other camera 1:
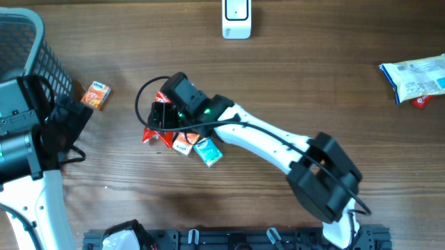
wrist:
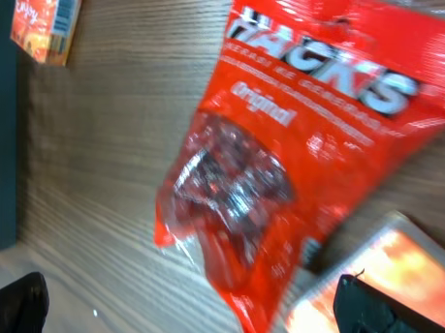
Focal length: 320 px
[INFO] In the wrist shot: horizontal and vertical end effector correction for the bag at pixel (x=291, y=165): 4.2 cm to the right; 1.9 cm up
